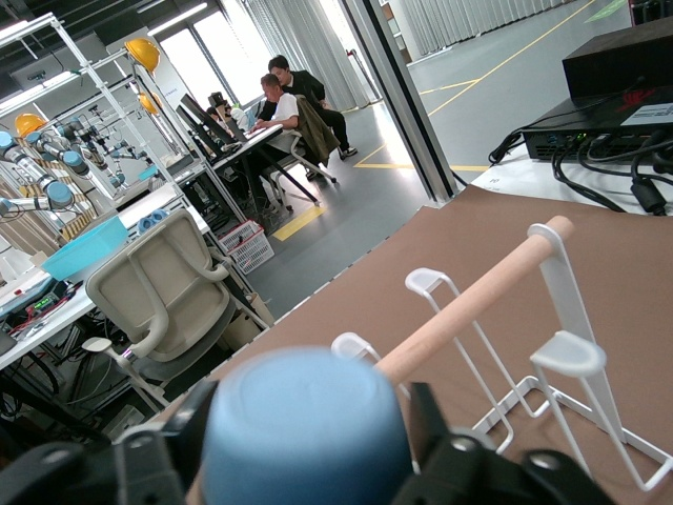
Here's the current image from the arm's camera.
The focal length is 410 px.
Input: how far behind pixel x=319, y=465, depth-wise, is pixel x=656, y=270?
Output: 254 mm
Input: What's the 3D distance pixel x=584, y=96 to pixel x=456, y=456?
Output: 713 mm
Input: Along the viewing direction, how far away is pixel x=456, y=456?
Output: 105 mm
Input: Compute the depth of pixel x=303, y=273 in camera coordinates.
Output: 2574 mm
